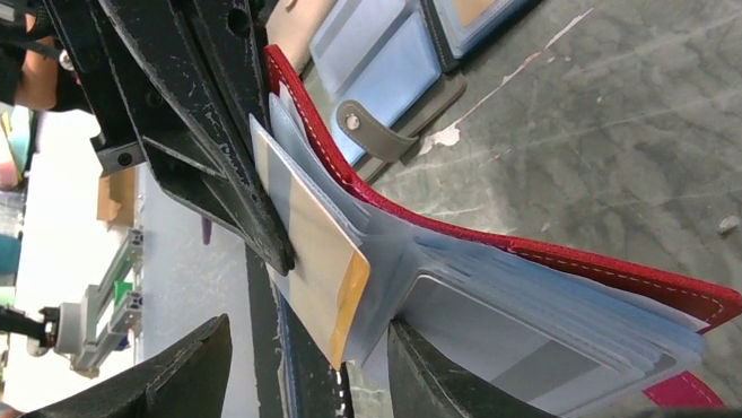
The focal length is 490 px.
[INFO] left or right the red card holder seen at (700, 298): right
